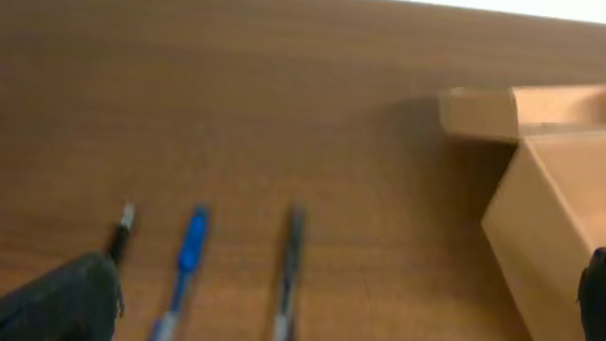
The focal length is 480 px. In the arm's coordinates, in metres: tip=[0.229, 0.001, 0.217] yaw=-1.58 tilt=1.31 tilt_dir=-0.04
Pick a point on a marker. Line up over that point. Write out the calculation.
Marker: at (190, 253)
Spot straight below the gripper: below the picture
Gap right in the picture ~ -0.089 m
Gap up in the picture ~ 0.134 m
Picture right, in the arm's axes = (cos(yaw), sin(yaw)) = (cos(-1.58), sin(-1.58)) = (-0.009, -1.000)
Picture up, in the arm's axes = (-sin(yaw), cos(yaw)) = (1.000, -0.009)
Move = gap right * picture right + gap up * picture up = -0.089 * (-0.009, -1.000) + 0.134 * (1.000, -0.009) = (0.135, 0.088) m
Goal = tip + move = (0.229, 0.001) + (0.135, 0.088) = (0.364, 0.089) m
Length of the move = sqrt(0.135**2 + 0.088**2) = 0.161 m
Lined up before the move (within 0.02 m)? 0.161 >= 0.02, so no
